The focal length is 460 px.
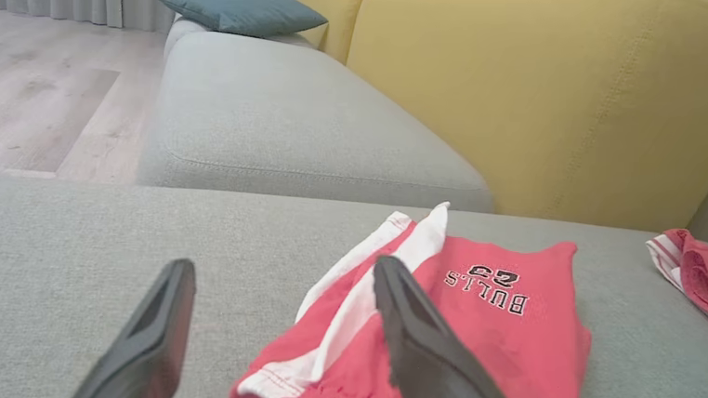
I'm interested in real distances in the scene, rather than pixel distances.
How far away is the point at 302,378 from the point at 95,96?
6.281 ft

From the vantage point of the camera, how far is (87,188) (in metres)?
0.400

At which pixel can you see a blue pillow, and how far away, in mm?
[242, 9], 1591 mm

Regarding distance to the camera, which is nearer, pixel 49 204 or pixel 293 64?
pixel 49 204

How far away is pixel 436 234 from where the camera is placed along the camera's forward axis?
36.8 centimetres

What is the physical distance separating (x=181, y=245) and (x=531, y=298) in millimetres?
259

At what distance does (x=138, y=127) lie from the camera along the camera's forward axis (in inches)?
61.12

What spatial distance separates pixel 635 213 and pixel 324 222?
582 millimetres

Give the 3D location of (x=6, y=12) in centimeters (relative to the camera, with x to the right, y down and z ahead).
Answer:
(-243.8, -133.9, 291.9)

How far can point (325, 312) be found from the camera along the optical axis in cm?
26.0

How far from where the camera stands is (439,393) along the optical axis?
0.075 m

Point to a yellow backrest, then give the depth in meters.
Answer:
(560, 81), 0.747 meters

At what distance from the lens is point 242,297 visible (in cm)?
29.0

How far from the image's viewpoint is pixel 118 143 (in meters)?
1.388

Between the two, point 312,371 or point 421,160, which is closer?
point 312,371

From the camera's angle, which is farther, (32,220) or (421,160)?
(421,160)

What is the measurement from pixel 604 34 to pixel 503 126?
20.2 cm

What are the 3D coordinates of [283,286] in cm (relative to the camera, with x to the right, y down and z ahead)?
(-4.9, 6.1, 31.1)

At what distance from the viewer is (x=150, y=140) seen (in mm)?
671
